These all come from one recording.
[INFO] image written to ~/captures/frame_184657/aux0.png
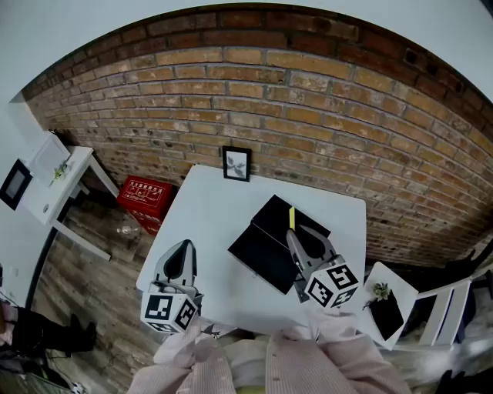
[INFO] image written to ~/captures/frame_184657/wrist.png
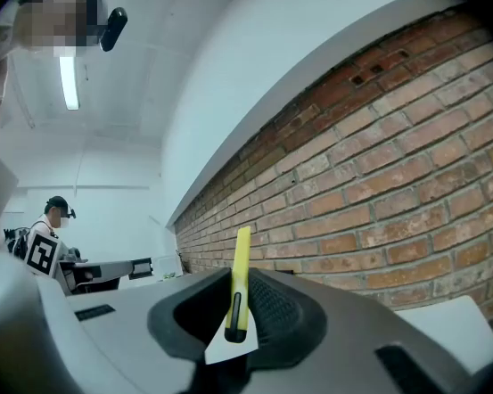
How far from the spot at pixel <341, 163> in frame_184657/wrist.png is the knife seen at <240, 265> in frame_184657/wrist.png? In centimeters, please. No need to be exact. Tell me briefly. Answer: About 38 centimeters, straight-line.
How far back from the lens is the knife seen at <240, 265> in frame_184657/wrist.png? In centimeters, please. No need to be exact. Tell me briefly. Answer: That's 11 centimeters.
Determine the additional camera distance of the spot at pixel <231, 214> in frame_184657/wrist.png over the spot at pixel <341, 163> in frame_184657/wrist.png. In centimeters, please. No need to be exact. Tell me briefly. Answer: The gap is 39 centimeters.
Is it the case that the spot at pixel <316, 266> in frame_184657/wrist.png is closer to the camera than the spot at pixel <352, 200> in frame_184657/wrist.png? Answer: No
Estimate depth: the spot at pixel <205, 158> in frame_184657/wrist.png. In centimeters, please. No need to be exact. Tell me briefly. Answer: Close to 66 centimeters.
